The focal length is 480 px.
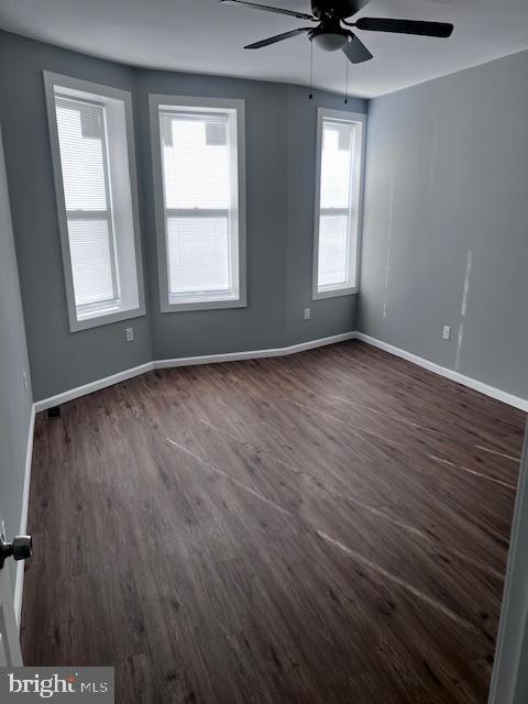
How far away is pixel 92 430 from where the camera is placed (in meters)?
3.47

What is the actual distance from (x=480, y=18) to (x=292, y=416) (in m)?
2.81

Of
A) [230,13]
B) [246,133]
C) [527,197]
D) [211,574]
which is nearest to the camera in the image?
[211,574]

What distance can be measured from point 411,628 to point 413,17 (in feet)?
10.5

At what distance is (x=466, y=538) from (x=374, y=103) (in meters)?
4.38

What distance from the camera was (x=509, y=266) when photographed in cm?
377

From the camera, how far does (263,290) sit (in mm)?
4879

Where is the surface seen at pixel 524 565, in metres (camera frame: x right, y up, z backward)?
(0.38, -0.31, -0.70)

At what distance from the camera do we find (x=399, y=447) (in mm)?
3248

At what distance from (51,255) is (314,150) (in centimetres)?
271

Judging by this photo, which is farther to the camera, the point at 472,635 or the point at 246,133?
the point at 246,133

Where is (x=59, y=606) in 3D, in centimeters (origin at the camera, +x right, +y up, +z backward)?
(-82, -103, -194)

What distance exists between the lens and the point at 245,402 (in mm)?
3990

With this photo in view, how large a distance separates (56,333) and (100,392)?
0.67 meters

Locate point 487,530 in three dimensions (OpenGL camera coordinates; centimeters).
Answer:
(111, -89, -239)

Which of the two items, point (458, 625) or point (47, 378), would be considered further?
point (47, 378)

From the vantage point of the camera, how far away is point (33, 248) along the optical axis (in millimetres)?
3508

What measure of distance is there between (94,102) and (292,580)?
3788 mm

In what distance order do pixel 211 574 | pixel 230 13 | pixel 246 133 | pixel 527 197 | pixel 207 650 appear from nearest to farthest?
pixel 207 650 < pixel 211 574 < pixel 230 13 < pixel 527 197 < pixel 246 133

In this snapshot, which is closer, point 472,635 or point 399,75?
point 472,635

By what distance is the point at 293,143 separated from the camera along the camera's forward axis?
4.62m

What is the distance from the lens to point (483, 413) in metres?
3.74

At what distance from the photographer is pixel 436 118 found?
14.0 feet
